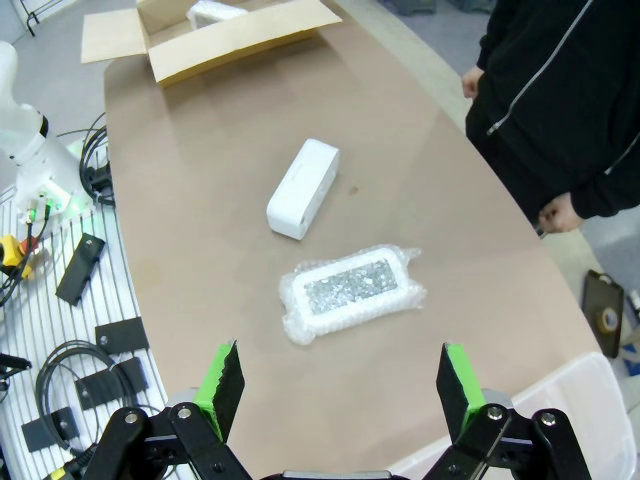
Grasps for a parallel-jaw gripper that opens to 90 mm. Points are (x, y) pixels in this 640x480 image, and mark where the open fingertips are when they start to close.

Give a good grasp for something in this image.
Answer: [[275, 182], [335, 197]]

